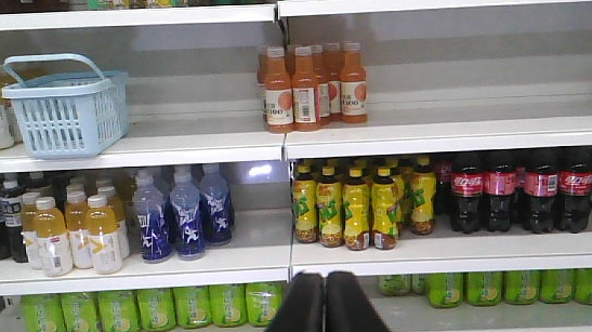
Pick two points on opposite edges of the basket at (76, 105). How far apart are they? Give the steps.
Real size ≈ 24.6 cm
Edges: (14, 107), (126, 104)
Size in the image = √((126 - 14)² + (107 - 104)²) = 112 px
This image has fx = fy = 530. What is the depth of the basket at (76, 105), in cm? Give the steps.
Distance = focal length · real size / size in the image = 530 · 24.6 / 112 = 116.4 cm
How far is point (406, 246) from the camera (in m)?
1.32
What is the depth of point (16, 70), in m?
1.28
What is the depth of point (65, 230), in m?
1.25
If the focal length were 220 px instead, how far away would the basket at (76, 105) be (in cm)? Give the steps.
Distance = focal length · real size / size in the image = 220 · 24.6 / 112 = 48.3 cm
